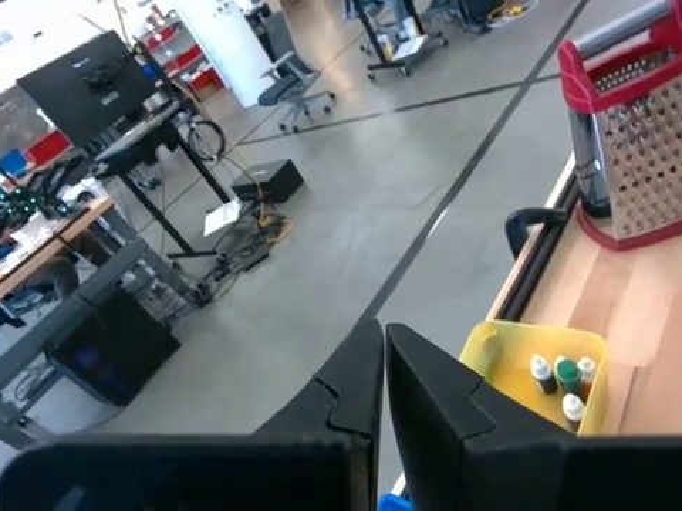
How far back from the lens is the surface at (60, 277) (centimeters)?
251.6 cm

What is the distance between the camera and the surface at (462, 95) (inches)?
128.2 in

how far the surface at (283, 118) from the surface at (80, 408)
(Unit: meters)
3.510 m

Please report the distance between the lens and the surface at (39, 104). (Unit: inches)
96.2 in

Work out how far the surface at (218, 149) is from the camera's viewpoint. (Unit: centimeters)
349.8 cm

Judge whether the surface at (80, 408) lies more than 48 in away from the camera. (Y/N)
Y

